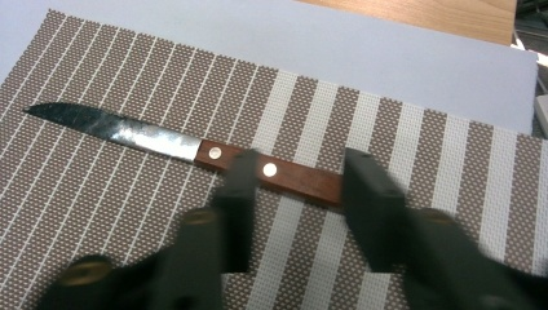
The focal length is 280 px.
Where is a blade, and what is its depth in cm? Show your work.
Position in the image: (115, 128)
Opposite edges: (108, 141), (116, 115)
Apparent size = √((116 − 108)² + (141 − 115)²) = 27 px
Physical size ≈ 1.5 cm
Depth = focal length × physical size ÷ apparent size = 280 × 1.5 ÷ 27 = 15.6 cm
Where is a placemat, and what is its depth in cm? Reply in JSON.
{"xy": [97, 196], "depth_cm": 13.9}
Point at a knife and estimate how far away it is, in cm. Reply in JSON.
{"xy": [286, 177], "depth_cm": 12.8}
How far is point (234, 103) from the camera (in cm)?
15.0
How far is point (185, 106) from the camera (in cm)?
15.1
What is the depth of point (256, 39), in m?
0.162
